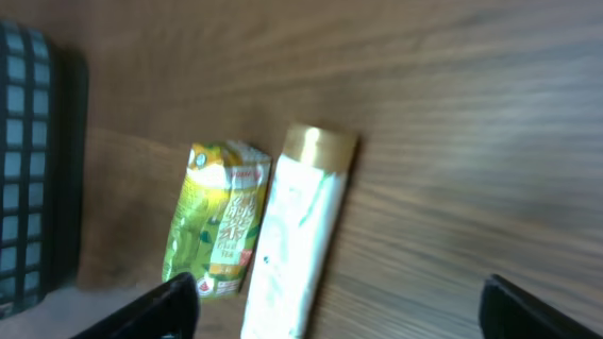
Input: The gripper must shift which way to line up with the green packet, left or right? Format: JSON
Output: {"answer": "left"}
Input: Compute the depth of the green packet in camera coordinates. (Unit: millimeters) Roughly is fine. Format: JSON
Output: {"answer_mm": 270}
